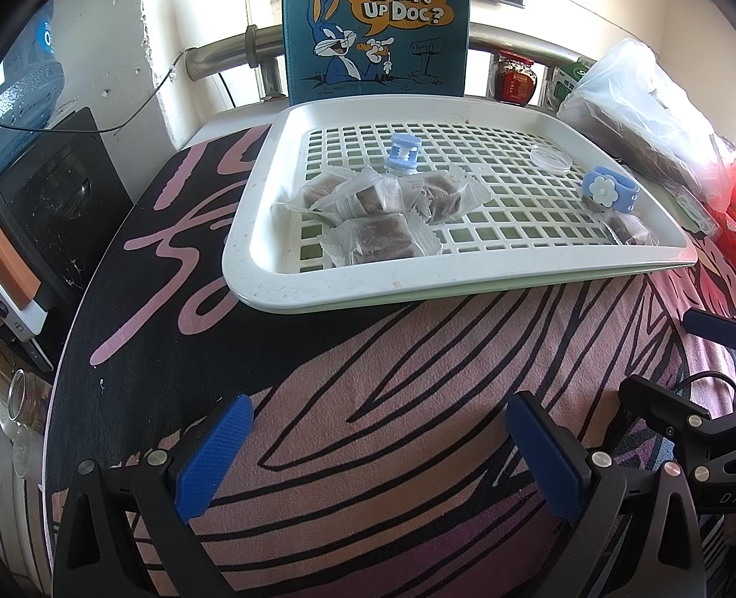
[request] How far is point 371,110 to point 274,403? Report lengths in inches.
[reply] 10.9
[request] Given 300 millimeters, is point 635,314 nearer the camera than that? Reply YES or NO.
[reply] YES
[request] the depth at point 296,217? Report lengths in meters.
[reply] 0.167
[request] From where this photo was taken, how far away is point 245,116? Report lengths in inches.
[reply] 14.1
